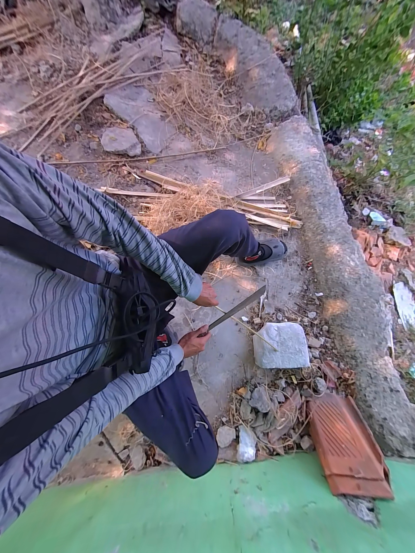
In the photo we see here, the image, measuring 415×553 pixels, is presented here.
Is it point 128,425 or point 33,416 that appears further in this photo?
point 128,425

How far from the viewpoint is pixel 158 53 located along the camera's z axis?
1263 millimetres

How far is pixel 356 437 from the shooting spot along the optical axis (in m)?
0.704

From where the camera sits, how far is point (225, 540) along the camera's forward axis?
0.509 m

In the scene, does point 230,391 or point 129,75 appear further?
point 129,75

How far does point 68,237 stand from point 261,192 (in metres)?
1.048

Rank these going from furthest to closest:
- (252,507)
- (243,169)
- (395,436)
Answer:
(243,169)
(395,436)
(252,507)

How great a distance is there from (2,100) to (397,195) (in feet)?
10.685

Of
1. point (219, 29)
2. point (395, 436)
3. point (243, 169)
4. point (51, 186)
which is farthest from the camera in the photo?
point (219, 29)

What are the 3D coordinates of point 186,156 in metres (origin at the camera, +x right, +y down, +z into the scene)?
(-0.132, -0.755, 1.137)

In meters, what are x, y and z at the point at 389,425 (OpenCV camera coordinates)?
(0.787, 0.643, 0.783)

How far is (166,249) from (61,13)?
2176 millimetres

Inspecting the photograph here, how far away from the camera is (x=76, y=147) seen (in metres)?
1.116

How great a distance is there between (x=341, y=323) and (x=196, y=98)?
5.398 feet

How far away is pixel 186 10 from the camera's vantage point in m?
1.295

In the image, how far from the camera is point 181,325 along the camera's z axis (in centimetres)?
91.8

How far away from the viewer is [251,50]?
123.6 cm

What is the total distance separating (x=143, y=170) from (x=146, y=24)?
1.178 meters

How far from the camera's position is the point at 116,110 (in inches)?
44.64

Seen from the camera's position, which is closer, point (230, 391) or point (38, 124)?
point (230, 391)

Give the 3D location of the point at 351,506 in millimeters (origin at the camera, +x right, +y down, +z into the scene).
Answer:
(460, 736, 579)

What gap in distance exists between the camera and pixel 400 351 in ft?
4.292

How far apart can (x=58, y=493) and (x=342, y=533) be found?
95.3 centimetres
